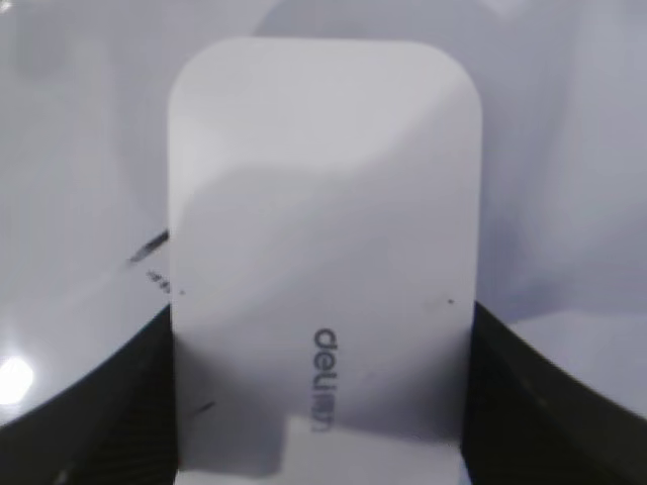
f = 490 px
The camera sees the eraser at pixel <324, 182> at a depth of 9.9 centimeters.
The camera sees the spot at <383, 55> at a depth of 9.6 centimeters.
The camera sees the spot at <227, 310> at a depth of 10.1 centimeters.
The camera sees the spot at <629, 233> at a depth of 13.7 centimeters.
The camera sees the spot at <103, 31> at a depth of 12.4 centimeters.
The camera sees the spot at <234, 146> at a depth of 9.7 centimeters.
